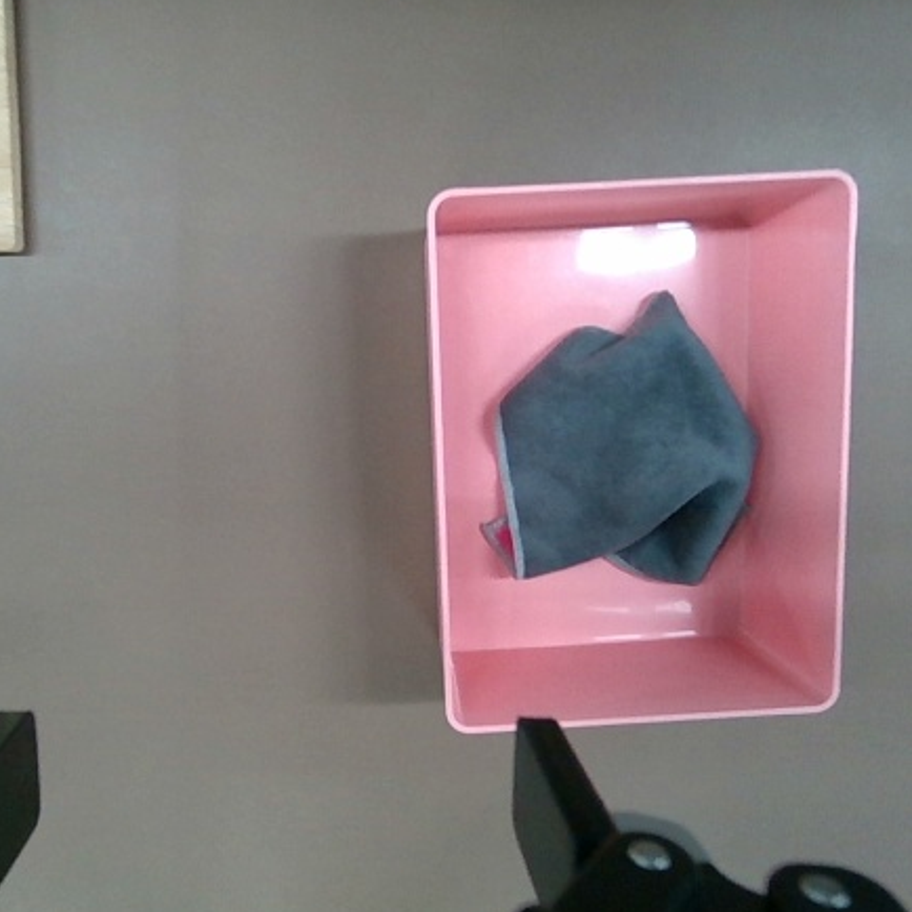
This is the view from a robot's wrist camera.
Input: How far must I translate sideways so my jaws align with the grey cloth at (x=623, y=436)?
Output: 20.8 centimetres to the right
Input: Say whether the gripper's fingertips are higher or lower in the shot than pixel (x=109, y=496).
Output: lower
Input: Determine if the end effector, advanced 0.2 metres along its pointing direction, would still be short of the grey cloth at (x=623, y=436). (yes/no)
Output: yes
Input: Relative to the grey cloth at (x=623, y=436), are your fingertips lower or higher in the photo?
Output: lower
